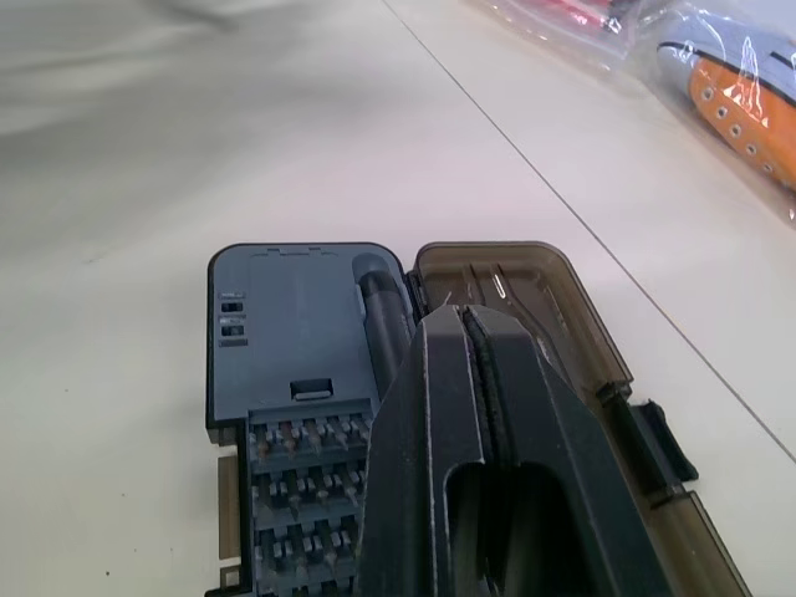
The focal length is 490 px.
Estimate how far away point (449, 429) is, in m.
0.06
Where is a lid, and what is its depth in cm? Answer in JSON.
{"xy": [522, 292], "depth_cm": 23.6}
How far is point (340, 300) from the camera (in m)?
0.20
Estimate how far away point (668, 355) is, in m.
0.24
